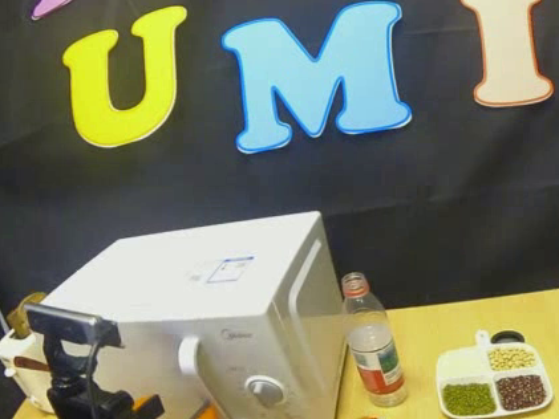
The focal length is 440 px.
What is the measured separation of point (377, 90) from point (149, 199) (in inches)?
21.54

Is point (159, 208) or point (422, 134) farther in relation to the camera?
point (159, 208)

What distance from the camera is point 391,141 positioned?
78.1 centimetres

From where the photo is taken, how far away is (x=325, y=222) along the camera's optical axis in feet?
2.797

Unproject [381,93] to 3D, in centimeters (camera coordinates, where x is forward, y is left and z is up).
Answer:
(76.7, -17.7, 25.0)

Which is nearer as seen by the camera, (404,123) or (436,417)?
(436,417)

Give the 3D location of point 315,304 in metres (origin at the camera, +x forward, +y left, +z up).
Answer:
(0.564, -0.045, -0.143)

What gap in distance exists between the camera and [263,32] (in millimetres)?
794

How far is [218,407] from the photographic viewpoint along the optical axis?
1.503 ft

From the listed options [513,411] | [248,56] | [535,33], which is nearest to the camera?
[513,411]

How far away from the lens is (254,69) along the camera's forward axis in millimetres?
816

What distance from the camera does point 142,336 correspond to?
47.5 cm

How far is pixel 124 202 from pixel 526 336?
2.908ft

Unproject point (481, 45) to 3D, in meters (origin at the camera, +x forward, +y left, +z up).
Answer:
(0.691, -0.345, 0.366)

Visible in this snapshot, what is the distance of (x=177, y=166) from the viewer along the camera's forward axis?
90.1cm

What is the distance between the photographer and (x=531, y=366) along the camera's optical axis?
47.2 centimetres

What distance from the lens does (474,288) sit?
0.795 m

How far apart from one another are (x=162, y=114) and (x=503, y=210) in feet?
2.452

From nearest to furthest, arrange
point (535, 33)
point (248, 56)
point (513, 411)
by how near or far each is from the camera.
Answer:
point (513, 411) → point (535, 33) → point (248, 56)

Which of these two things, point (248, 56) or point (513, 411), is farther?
point (248, 56)

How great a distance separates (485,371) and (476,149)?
1.546 ft

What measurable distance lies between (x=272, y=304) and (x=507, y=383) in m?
0.339

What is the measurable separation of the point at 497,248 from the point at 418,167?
0.247 m
